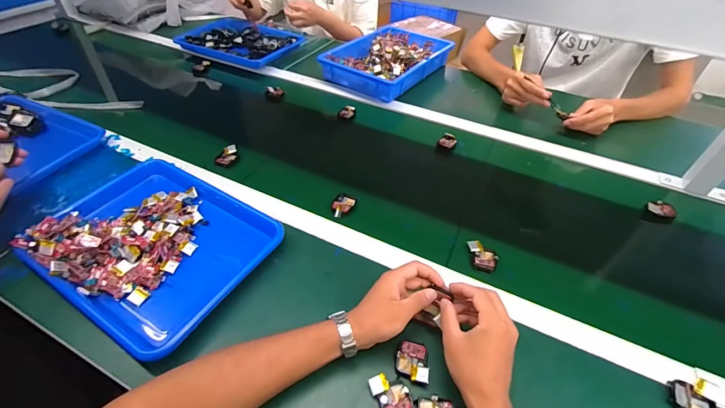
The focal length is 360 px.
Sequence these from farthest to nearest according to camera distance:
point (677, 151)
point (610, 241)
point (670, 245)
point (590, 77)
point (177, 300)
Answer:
point (610, 241) > point (590, 77) > point (677, 151) > point (670, 245) > point (177, 300)

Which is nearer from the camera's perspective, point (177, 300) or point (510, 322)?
point (510, 322)

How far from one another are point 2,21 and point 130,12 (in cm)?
87.0

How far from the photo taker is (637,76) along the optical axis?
1.008 m

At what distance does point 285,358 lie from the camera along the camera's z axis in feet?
1.283

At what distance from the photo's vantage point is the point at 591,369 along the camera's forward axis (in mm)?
443

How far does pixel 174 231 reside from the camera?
1.818ft

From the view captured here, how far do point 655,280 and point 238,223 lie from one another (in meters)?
0.880

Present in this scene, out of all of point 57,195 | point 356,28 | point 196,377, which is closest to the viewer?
point 196,377

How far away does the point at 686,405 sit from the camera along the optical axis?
41.2 centimetres

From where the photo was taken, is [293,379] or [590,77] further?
[590,77]

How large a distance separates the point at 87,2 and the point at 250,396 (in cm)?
137.1

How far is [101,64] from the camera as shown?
132.9cm

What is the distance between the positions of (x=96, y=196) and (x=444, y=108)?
0.790 meters

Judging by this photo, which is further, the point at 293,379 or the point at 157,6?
the point at 157,6

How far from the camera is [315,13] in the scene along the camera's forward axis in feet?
3.608

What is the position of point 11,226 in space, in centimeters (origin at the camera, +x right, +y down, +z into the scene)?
(-55.5, 3.6, 56.7)

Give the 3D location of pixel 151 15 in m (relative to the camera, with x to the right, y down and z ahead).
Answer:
(-0.681, -0.608, 1.139)

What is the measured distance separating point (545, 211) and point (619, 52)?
49.6 cm

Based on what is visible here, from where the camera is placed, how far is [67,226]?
54.3 centimetres

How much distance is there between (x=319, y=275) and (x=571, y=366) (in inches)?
13.69

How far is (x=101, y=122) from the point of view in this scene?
4.206 ft

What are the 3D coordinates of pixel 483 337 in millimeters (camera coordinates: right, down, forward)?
(129, 141, 377)
